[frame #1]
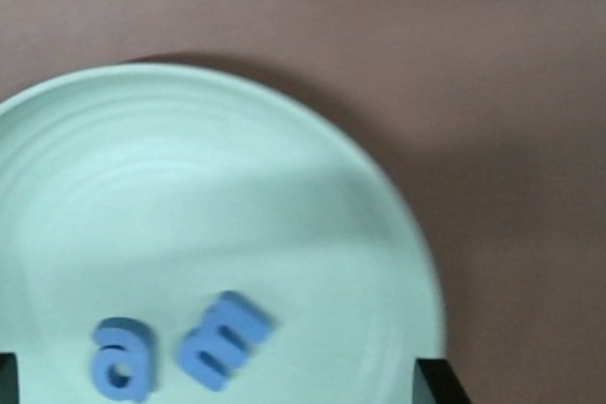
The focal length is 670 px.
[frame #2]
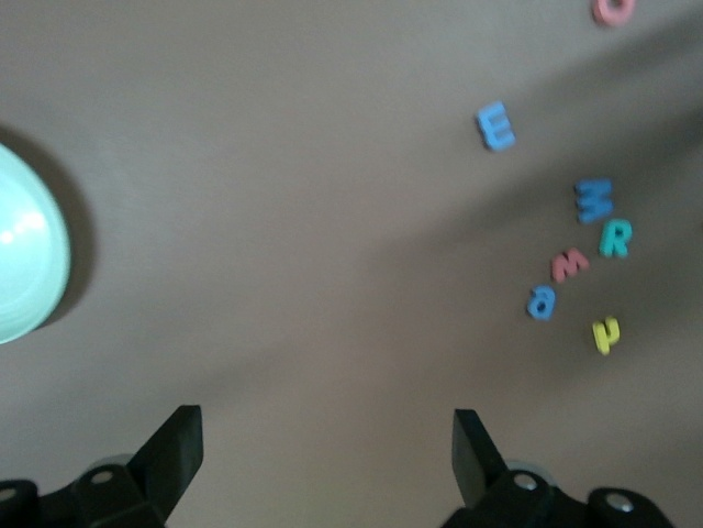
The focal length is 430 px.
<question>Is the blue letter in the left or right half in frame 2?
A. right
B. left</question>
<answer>A</answer>
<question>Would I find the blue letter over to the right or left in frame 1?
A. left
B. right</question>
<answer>A</answer>
